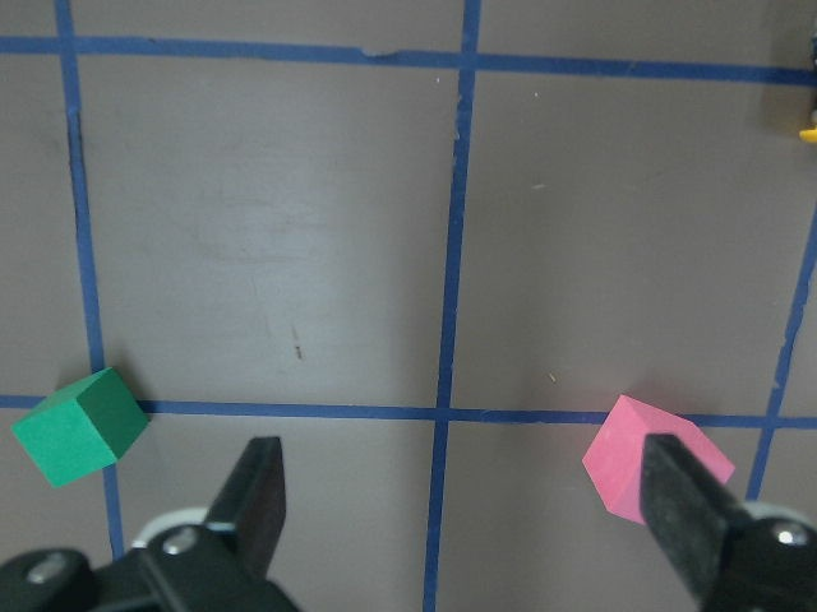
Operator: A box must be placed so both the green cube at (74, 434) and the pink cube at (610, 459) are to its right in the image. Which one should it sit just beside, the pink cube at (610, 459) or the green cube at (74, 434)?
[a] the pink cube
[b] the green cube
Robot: b
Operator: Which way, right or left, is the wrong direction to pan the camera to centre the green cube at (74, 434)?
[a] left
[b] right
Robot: b
